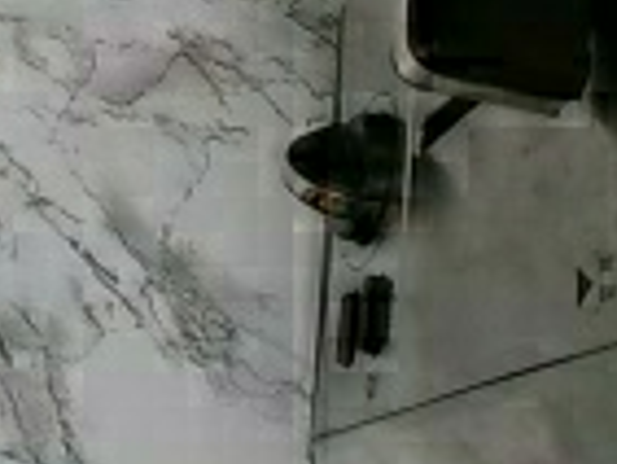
Of the spot at [387, 326] and the spot at [365, 6], the more remote from the camera is the spot at [365, 6].
The distance from the camera to the spot at [417, 45] is 19.2cm.
When the spot at [356, 409] and the spot at [584, 76] are compared by distance to the camera, the closer is the spot at [584, 76].
